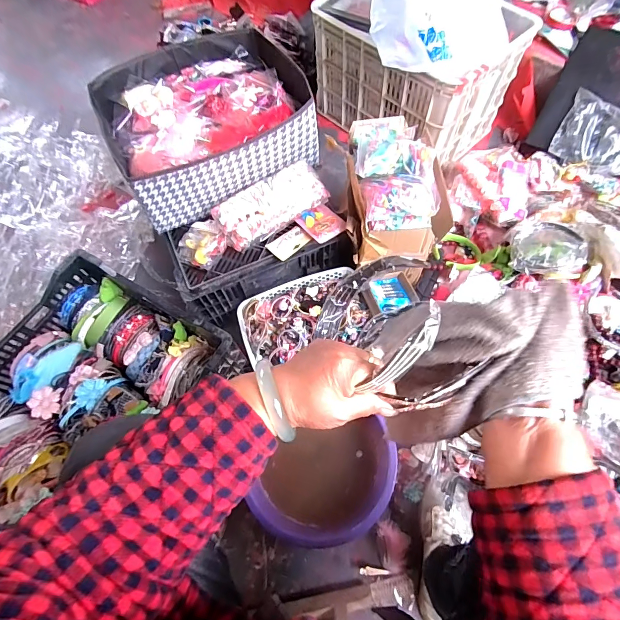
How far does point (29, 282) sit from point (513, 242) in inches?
45.90

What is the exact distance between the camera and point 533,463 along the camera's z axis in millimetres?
263

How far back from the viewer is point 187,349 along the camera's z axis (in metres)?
0.73

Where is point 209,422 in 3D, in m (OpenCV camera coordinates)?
(-0.079, 0.088, 0.283)

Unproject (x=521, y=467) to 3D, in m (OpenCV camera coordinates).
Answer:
(0.156, 0.116, 0.266)

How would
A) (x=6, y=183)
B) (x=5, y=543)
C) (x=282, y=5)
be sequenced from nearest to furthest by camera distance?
(x=5, y=543)
(x=6, y=183)
(x=282, y=5)

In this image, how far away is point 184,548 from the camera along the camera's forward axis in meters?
0.27

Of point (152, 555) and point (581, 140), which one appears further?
point (581, 140)

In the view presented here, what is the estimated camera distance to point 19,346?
718 mm

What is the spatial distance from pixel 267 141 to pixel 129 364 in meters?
0.52

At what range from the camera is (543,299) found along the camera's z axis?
29.7 cm

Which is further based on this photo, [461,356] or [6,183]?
[6,183]

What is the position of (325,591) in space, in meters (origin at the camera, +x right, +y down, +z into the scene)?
(0.028, 0.520, 0.663)

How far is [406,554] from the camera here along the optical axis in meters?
0.68

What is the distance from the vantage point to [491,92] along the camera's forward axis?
0.98m

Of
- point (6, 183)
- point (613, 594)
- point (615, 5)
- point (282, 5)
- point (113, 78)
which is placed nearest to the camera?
point (613, 594)

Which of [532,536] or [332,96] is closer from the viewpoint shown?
[532,536]

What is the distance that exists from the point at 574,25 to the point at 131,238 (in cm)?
144.3

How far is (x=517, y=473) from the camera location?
266 millimetres

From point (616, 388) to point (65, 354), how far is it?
1.14 metres

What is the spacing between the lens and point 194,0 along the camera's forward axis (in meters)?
1.58

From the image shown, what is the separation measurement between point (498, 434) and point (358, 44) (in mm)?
1017

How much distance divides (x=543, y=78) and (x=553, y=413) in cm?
119.6
